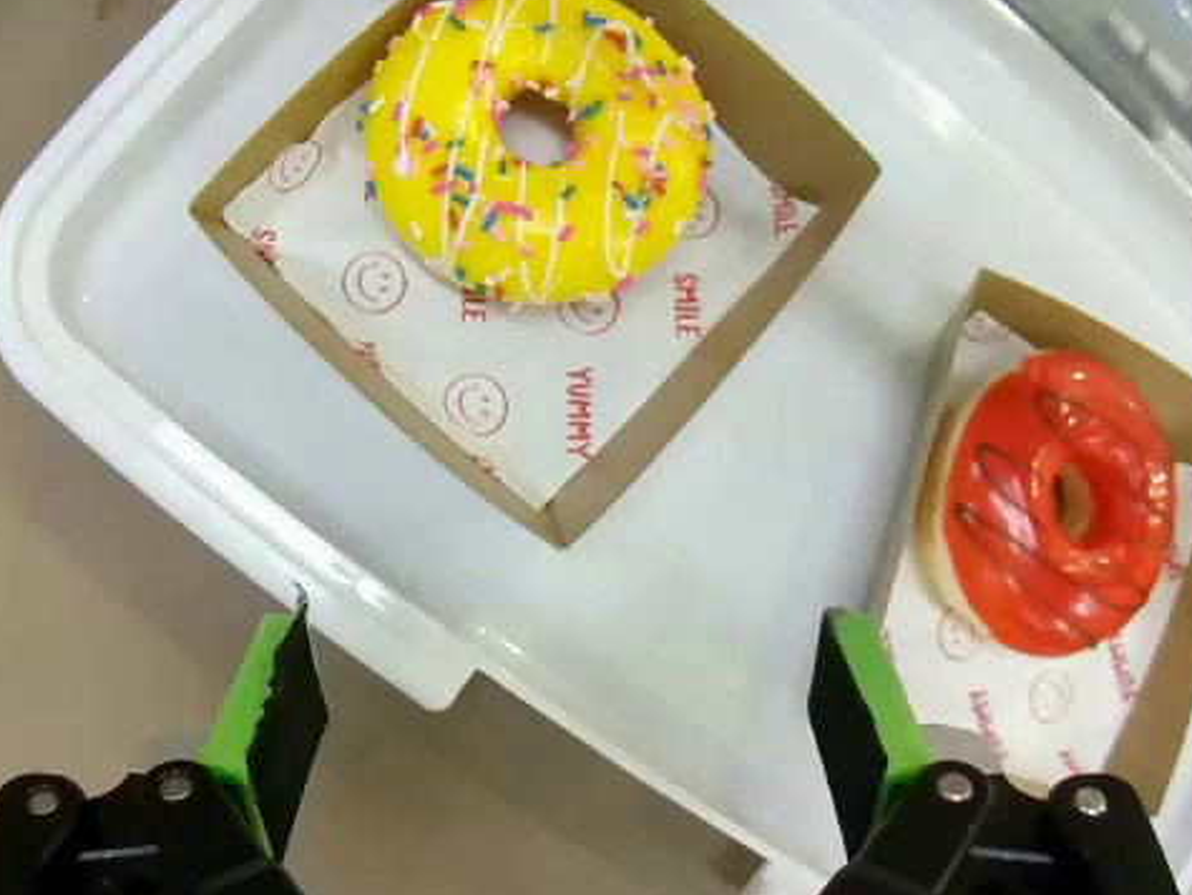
Mirror the photo across its vertical centre line. From the red-glazed donut at (1052, 494), which way is the yellow donut at (526, 235) now, right or left? Format: JSON
Answer:
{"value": "right"}
If this photo were mirrored left-to-right, would the red-glazed donut at (1052, 494) then appear to the left of the yellow donut at (526, 235)? Format: JSON
Answer:
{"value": "yes"}
